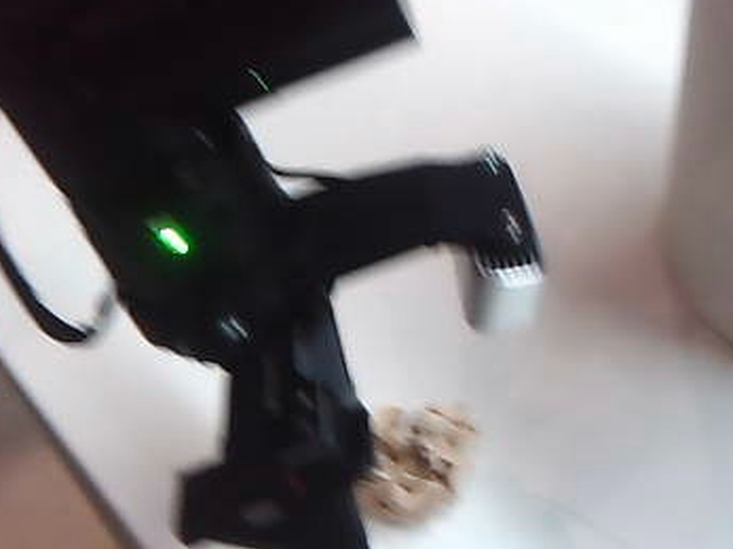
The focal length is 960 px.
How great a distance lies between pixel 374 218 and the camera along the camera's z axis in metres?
0.300

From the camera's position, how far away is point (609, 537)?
41.8cm

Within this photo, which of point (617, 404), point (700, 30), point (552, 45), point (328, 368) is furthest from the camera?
point (552, 45)

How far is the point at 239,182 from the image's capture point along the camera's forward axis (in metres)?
0.284

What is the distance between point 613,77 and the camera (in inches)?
24.58

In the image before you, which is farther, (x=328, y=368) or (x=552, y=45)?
(x=552, y=45)

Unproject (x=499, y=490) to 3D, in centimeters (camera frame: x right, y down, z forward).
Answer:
(6.1, 10.0, 43.8)

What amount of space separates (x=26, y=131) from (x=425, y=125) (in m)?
0.370

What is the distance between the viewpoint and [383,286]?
1.724 feet

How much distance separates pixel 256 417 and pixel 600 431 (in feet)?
0.768

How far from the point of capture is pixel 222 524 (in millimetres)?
279

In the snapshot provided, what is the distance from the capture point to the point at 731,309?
0.460 m

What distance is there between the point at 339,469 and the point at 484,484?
0.174 metres

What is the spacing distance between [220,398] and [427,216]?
0.747 feet

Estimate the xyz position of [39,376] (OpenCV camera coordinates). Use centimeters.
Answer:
(-16.6, 5.3, 50.7)

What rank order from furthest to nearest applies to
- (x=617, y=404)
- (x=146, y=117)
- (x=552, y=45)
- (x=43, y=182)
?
1. (x=552, y=45)
2. (x=43, y=182)
3. (x=617, y=404)
4. (x=146, y=117)

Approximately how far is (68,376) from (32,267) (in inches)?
3.27

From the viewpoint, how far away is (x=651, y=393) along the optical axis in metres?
0.464

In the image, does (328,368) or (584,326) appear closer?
(328,368)

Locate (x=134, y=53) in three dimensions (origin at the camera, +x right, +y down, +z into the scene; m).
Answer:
(-0.057, -0.055, 0.248)

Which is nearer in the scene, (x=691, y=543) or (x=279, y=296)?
(x=279, y=296)

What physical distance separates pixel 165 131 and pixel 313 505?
4.74 inches

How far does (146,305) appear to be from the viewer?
0.295m
